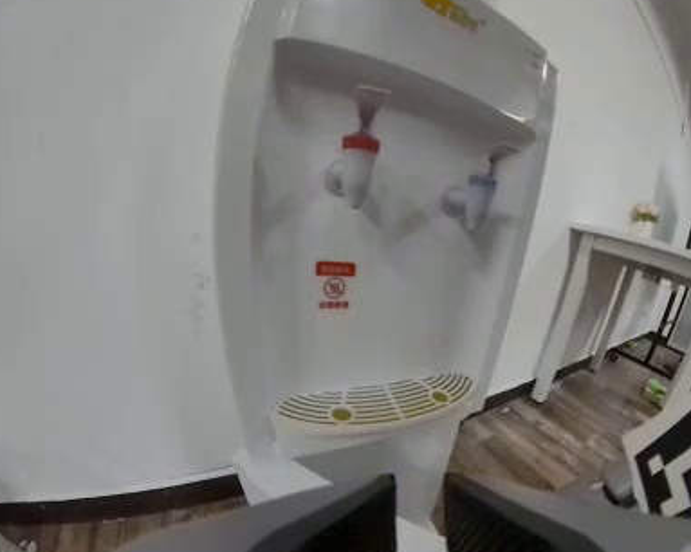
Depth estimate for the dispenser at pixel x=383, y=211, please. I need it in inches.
9.6
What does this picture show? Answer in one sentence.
It shows a white water dispenser with two taps standing against a white wall, seen from just behind a dark gripper.
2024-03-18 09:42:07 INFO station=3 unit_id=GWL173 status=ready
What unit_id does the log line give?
GWL173
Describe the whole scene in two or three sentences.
A white water dispenser stands in front of a white wall, with one red-ringed tap, one bluish-ringed tap and a slotted drip tray below them. To the right is a light-coloured table with a small pot of flowers on it, over a wood-look floor. Dark gripper fingers reach in from the bottom edge, and part of a black-and-white marker pattern shows at the lower right.
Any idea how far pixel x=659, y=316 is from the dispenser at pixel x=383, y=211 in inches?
148.3
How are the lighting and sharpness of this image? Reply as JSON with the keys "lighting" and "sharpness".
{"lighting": "fairly even indoor light with soft shadows", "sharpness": "somewhat soft, with small text hard to read"}
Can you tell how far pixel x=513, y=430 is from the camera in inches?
27.4
